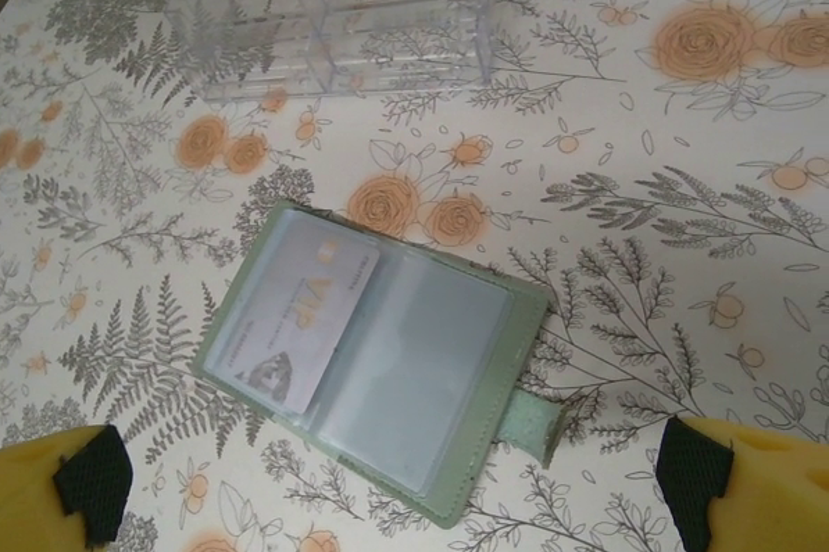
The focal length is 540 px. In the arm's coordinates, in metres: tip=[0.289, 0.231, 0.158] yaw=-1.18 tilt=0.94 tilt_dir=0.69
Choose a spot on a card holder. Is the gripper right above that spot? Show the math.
Card holder: pixel (407, 400)
Where the gripper would land: (528, 472)
Error right in the image ≈ -0.048 m
Error up in the image ≈ 0.031 m
Image right, in the arm's axes = (cos(yaw), sin(yaw)) = (cos(-1.18), sin(-1.18)) = (0.381, -0.925)
Image up, in the arm's axes = (-sin(yaw), cos(yaw)) = (0.925, 0.381)
Move = error right · image right + error up · image up = -0.048 · (0.381, -0.925) + 0.031 · (0.925, 0.381) = (0.010, 0.056) m
Goal = tip + move = (0.289, 0.231) + (0.010, 0.056) = (0.299, 0.287) m
Distance to move = √(0.010² + 0.056²) = 0.057 m
Lined up (within 0.02 m)? 0.057 ≥ 0.02, so no
